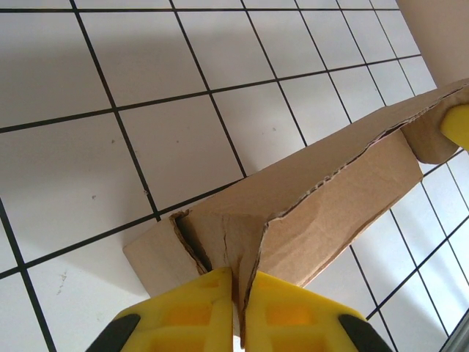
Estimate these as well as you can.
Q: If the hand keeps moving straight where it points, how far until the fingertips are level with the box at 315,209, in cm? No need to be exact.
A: 4 cm
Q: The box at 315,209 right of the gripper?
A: yes
